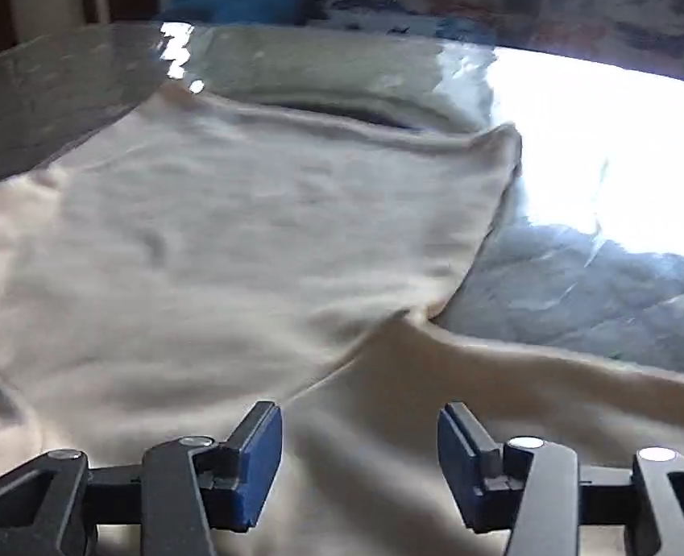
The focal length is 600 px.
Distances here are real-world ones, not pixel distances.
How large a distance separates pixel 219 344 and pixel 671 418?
165 millimetres

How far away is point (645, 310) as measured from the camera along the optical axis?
0.234 meters

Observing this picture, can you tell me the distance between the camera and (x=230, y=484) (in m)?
0.098

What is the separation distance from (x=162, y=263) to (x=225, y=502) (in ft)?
0.638

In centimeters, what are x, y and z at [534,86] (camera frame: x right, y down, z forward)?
(16.2, -16.2, 47.2)

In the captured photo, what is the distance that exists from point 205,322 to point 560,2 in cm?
171.4

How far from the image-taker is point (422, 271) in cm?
25.5

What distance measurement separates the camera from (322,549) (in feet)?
0.501

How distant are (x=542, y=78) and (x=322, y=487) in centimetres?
44.2

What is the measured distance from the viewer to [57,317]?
23.8 centimetres

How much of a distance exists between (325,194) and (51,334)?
0.532 feet

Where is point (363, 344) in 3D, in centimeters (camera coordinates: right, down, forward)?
(0.7, 2.3, 20.7)

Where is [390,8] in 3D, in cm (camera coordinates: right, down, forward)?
(14.3, -82.0, 169.5)

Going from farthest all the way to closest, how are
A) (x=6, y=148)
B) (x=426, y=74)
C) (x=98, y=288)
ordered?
(x=426, y=74), (x=6, y=148), (x=98, y=288)

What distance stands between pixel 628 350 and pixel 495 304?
0.058m

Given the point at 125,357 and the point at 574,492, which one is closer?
the point at 574,492

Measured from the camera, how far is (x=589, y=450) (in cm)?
17.2

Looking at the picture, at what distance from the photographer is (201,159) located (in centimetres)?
36.6

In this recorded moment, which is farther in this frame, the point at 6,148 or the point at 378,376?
the point at 6,148

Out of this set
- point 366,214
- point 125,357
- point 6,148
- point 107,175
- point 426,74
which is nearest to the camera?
point 125,357

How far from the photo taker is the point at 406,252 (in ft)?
0.894

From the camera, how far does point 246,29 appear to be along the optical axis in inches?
26.50

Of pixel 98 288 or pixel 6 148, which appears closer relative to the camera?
pixel 98 288
